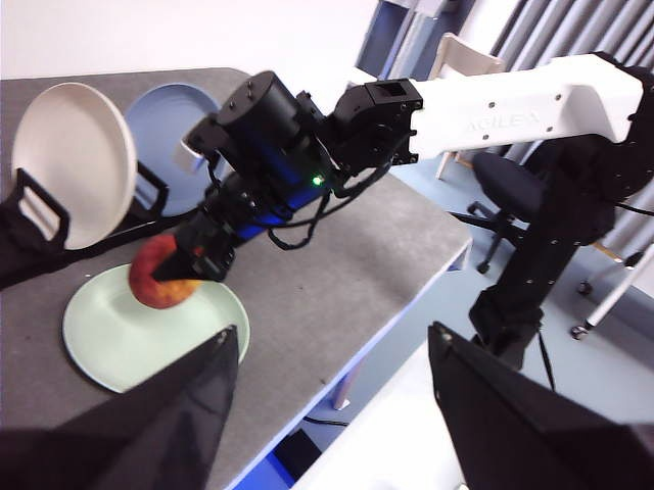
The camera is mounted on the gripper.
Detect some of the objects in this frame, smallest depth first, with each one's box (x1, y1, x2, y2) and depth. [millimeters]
1. white plate: [62, 264, 249, 392], 523 mm
2. black dish rack: [0, 162, 194, 290], 554 mm
3. white plate: [11, 83, 137, 249], 589 mm
4. blue plate: [126, 84, 220, 216], 695 mm

